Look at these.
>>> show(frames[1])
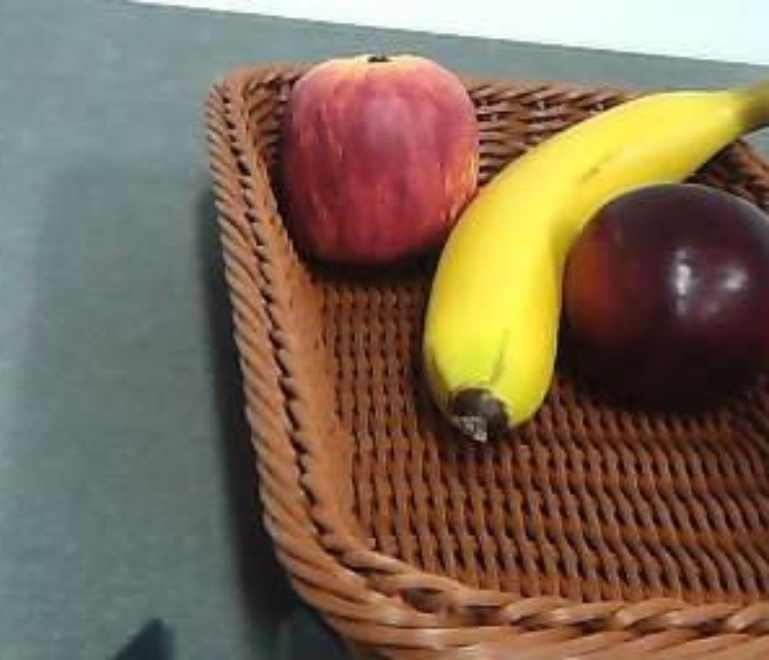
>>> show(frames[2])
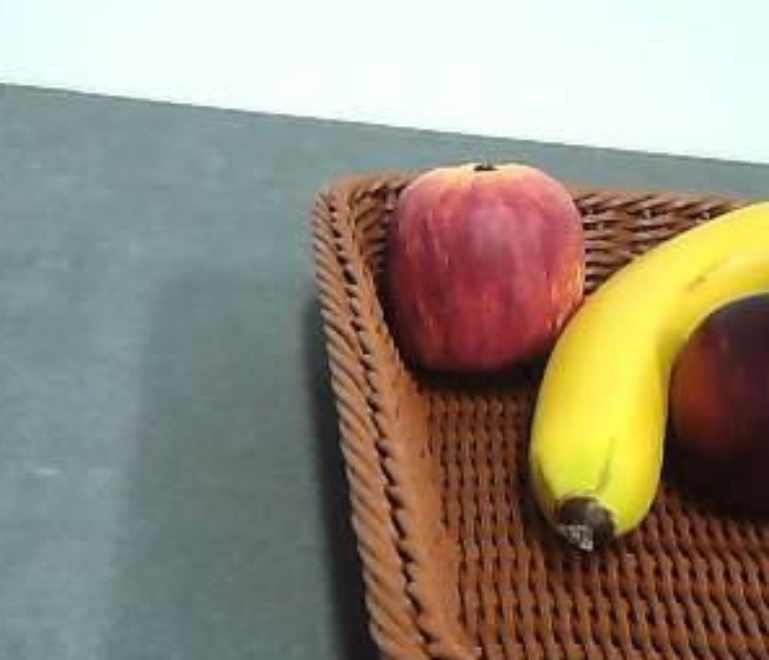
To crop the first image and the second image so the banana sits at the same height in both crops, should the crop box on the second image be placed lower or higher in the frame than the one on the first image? lower
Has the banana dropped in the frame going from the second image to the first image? no
